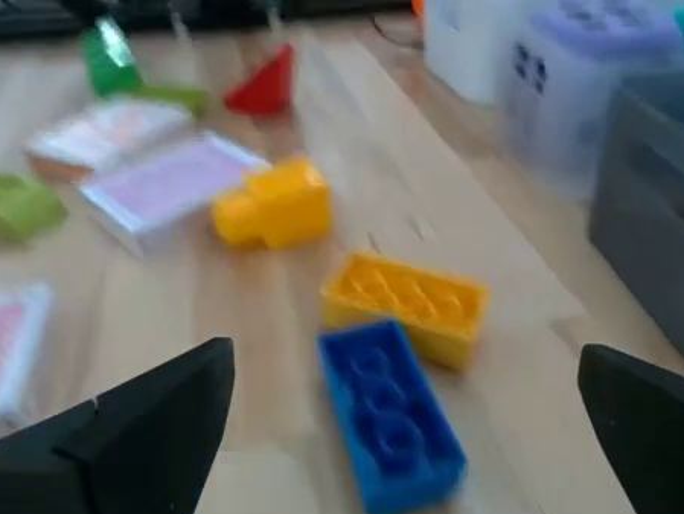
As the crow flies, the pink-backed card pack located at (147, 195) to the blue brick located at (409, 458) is 8.1 inches.
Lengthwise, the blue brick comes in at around 2.5 inches.
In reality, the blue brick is 1.3 inches wide.
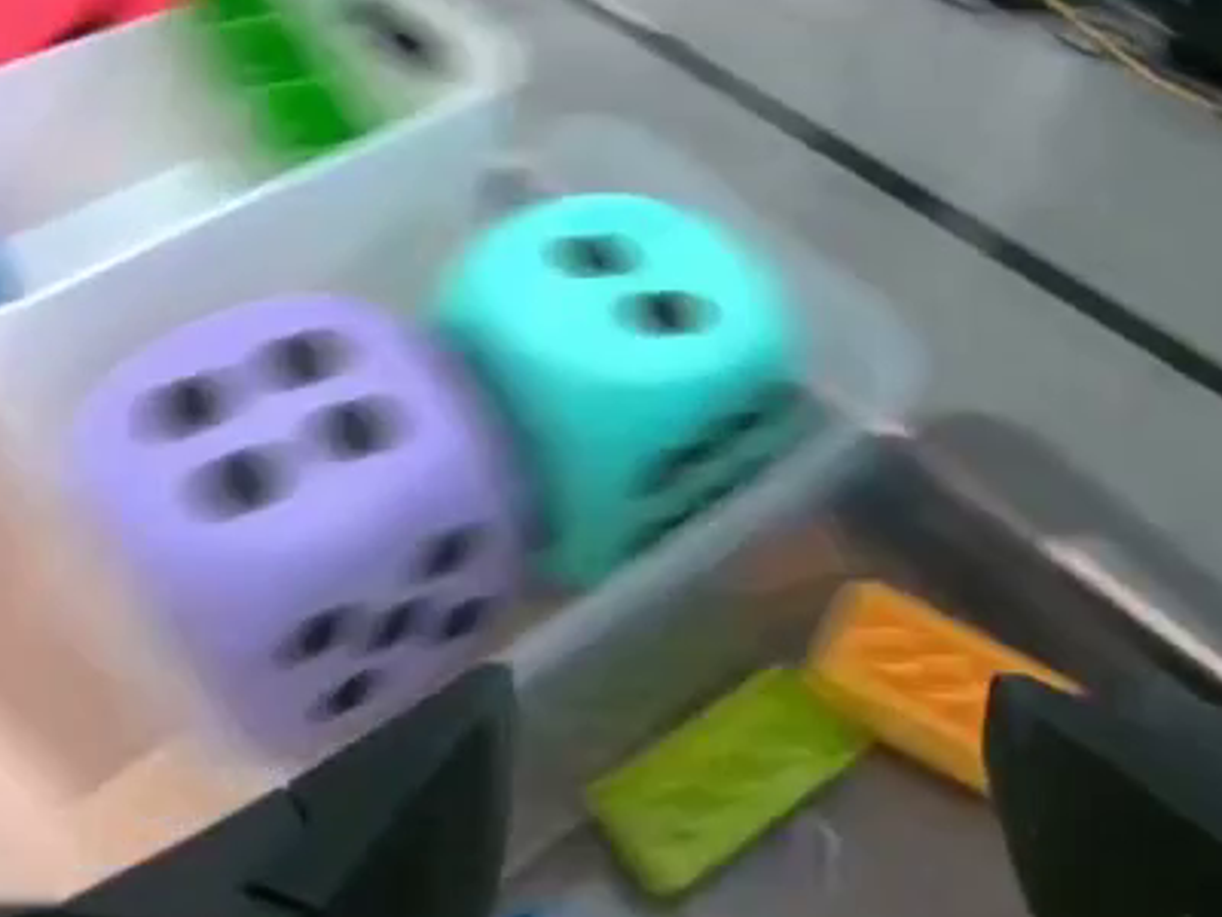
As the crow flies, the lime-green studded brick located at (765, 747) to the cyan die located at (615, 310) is 4.7 inches.
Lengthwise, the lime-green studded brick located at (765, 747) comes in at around 2.6 inches.
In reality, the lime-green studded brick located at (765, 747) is 1.3 inches wide.
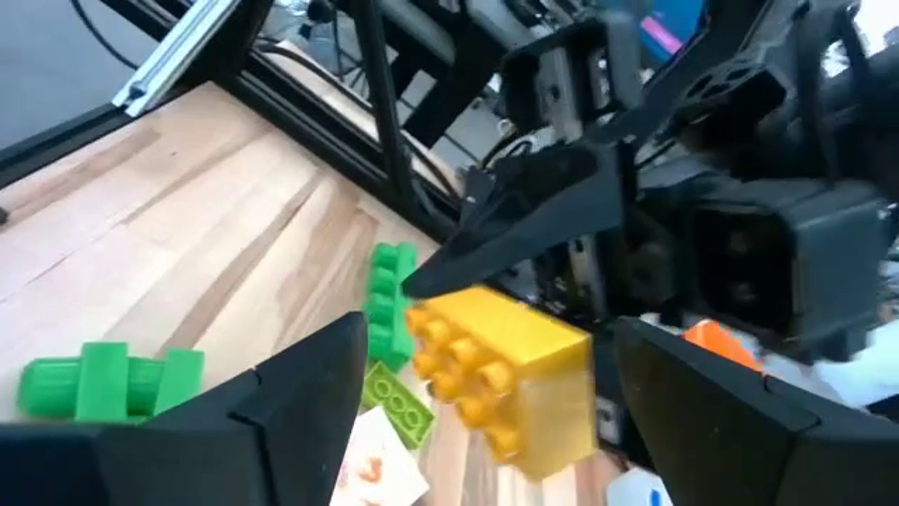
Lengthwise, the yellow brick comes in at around 2.3 inches.
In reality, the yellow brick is 1.4 inches wide.
